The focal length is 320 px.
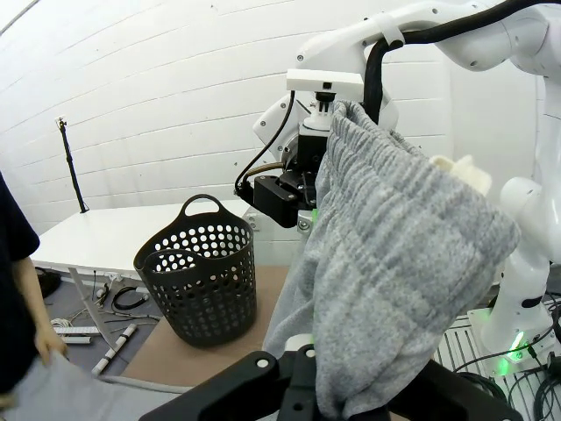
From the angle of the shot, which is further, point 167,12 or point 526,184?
point 167,12

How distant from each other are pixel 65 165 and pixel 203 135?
1.249 metres

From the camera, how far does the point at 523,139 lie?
1.376 m

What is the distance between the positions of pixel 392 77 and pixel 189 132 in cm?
117.7

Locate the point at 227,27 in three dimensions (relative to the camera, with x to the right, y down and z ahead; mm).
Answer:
(-282, -1021, 1511)

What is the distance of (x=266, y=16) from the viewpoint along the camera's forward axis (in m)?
1.458

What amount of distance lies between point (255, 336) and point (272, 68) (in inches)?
54.99

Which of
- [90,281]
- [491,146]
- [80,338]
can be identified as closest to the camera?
[491,146]

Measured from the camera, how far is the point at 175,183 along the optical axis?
1900 millimetres

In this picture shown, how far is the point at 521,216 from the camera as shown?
50.2 cm

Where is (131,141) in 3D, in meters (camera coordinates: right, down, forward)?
(-0.949, -0.468, 1.857)

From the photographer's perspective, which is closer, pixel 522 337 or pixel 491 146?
pixel 522 337

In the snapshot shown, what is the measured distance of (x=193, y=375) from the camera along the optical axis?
526mm

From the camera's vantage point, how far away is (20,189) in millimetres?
2254

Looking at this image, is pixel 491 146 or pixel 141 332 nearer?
pixel 491 146

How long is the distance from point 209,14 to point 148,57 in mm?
456

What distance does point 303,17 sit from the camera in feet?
4.695

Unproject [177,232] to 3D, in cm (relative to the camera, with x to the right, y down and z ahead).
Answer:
(-23.4, 4.3, 70.3)

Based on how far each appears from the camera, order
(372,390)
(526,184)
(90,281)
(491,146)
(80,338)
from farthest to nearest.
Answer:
1. (90,281)
2. (80,338)
3. (491,146)
4. (526,184)
5. (372,390)

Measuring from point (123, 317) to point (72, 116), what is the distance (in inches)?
58.05

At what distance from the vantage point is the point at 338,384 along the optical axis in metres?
0.081

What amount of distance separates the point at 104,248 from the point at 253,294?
791mm

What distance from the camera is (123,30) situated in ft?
5.225
